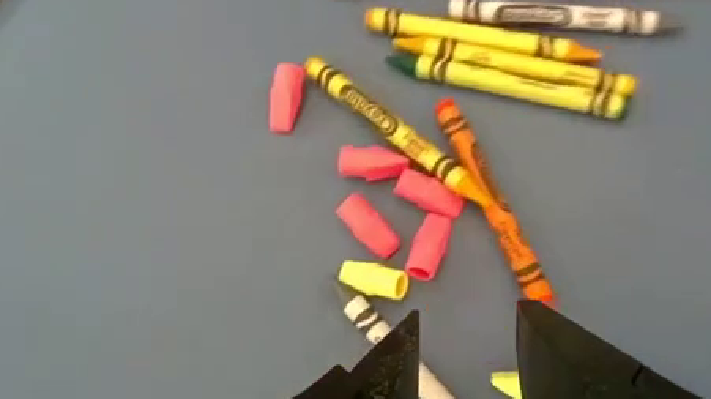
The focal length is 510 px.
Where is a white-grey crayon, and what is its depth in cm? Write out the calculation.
Pixel: (495, 11)
Opposite edges: (448, 7), (682, 25)
Apparent size = sqrt((682 - 448)^2 + (25 - 7)^2) = 235 px
Actual size ≈ 9.1 cm
Distance from the camera = focal length * actual size / apparent size = 510 * 9.1 / 235 = 19.7 cm
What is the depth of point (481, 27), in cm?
19.6
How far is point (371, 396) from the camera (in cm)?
6.5
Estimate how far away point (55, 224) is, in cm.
20.0
